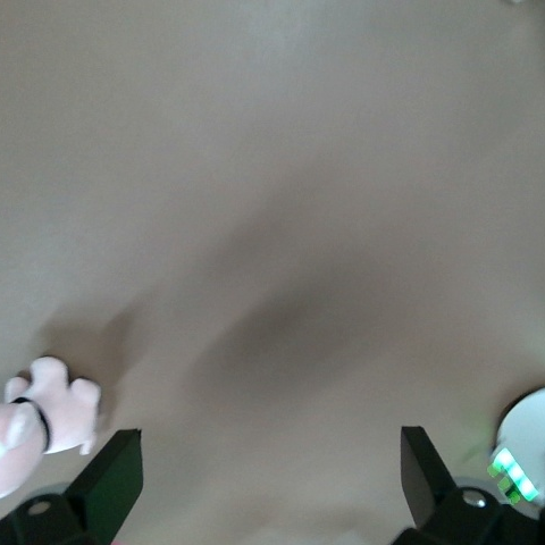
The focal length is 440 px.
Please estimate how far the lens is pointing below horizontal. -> 67 deg.
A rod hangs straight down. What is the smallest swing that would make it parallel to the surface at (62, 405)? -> 10 deg.
